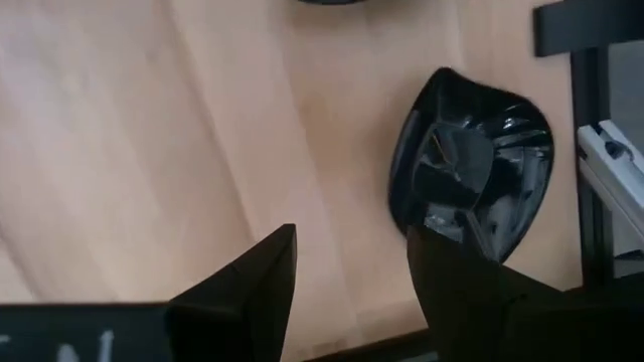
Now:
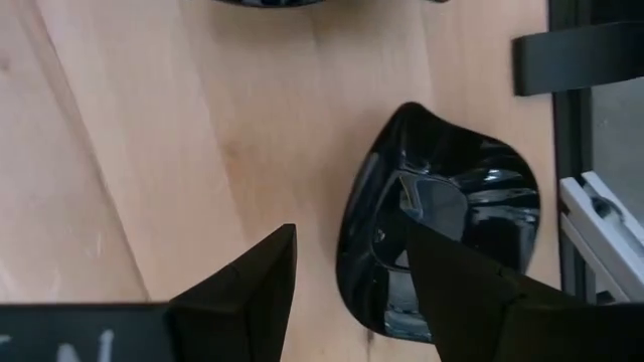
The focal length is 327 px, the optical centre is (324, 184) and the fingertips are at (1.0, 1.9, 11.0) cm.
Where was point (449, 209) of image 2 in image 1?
[477, 150]
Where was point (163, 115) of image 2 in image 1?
[256, 87]
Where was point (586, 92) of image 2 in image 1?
[603, 49]
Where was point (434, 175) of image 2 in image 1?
[465, 127]
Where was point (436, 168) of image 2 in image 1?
[465, 120]
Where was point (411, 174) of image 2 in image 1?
[446, 126]
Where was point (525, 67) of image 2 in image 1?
[544, 32]
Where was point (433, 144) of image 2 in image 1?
[463, 101]
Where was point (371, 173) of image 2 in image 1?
[413, 126]
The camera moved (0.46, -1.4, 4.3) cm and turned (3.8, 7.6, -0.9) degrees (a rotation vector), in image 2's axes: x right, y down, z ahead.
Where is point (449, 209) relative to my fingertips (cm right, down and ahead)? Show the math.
In image 1: (477, 150)
Lens distortion: small
With the camera's turn undone = (477, 150) rotated by (-3.8, -7.6, 0.9) degrees = (427, 175)
Shift in y = 175 − 209 = -34 px
Pixels from centre = 175 − 184 = -9 px
Depth = (focal length × move down − pixels from centre × move ahead) / shift = (327 × (-1.4) − (-9) × 4.3) / (-34) = (-457.8 − (-38.7)) / (-34) = -419.1 / (-34) = 12.3 cm
Right of the camera = (x − centre x) × depth / focal length = (449 − 324) × 12.3 / 327 = 4.7 cm
Down from the camera = (y − centre y) × depth / focal length = (209 − 184) × 12.3 / 327 = 0.9 cm
From the fingertips = (right, down, depth) − fingertips = (4.7, 0.9, 12.3) − (1.0, 1.9, 11.0) = (3.7, -1.0, 1.3) cm
If I closed now, would that point be between the fingertips? no
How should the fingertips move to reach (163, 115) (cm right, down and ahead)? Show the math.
In image 1: (256, 87)
Lens distortion: small
With the camera's turn undone = (256, 87) rotated by (-3.8, -7.6, 0.9) degrees = (212, 106)
Shift in x = 212 − 163 = 49 px
Pixels from centre = 212 − 324 = -112 px
Depth = (focal length × move right − pixels from centre × move ahead) / shift = (327 × 0.46 − (-112) × 4.3) / 49 = (150.42 − (-481.6)) / 49 = 632.02 / 49 = 12.9 cm
Right of the camera = (x − centre x) × depth / focal length = (163 − 324) × 12.9 / 327 = -6.4 cm
Down from the camera = (y − centre y) × depth / focal length = (115 − 184) × 12.9 / 327 = -2.7 cm
From the fingertips = (right, down, depth) − fingertips = (-6.4, -2.7, 12.9) − (1.0, 1.9, 11.0) = (-7.4, -4.6, 1.9) cm
If I closed now, would that point be between the fingertips? no
